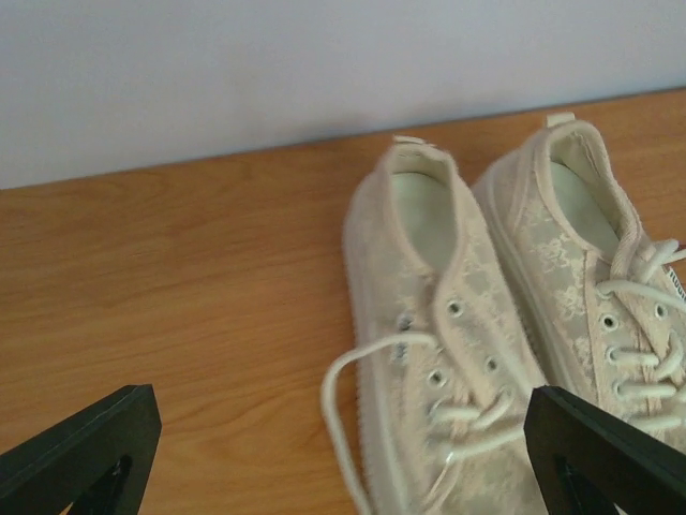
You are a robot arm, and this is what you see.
Of pixel (486,417) and pixel (527,265), nearest the camera position is pixel (486,417).
The distance from the camera to pixel (173,346) is 25.2cm.
The direct distance between pixel (527,265) and pixel (173,346) works out to 20.9cm.
The distance of pixel (312,403) from pixel (36,405) is about 15.9cm.
